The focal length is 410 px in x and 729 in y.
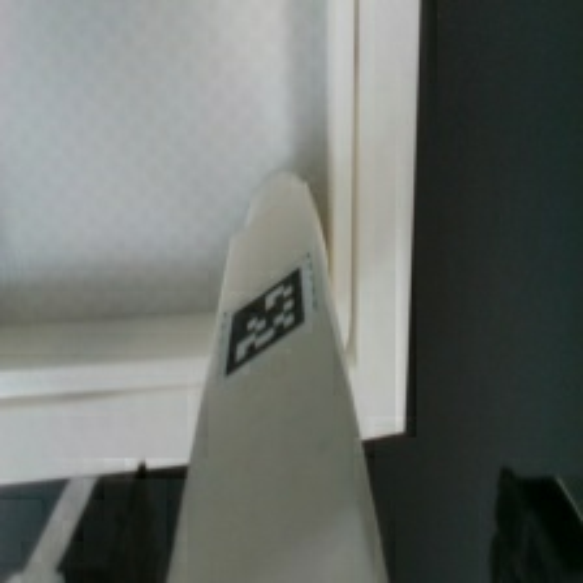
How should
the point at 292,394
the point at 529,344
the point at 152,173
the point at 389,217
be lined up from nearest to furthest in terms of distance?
the point at 292,394 < the point at 389,217 < the point at 152,173 < the point at 529,344

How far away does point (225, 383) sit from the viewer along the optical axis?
0.089 metres

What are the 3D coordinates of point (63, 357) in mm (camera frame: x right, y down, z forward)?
(-97, 17, 172)

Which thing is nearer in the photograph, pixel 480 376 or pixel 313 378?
pixel 313 378

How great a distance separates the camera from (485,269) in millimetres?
192

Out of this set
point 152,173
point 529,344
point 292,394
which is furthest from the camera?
point 529,344

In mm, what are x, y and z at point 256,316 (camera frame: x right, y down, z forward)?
(-10, 4, 102)

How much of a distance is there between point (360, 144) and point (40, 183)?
0.439 feet

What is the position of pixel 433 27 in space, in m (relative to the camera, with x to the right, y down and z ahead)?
(0.056, -0.060, 0.169)

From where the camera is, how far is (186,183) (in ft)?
0.581

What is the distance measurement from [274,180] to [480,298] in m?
0.103

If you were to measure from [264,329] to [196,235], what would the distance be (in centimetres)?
9.5

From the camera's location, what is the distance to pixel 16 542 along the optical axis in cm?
21.2

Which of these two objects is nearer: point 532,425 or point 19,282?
point 19,282

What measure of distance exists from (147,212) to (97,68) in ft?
0.121

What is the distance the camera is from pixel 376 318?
164 mm

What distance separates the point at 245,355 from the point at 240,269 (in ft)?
0.122

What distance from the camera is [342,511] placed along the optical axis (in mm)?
56

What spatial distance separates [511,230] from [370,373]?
79 mm

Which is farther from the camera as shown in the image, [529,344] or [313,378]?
[529,344]

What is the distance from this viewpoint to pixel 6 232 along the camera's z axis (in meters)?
0.178

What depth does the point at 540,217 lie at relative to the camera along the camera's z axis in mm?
188

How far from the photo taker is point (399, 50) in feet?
0.468
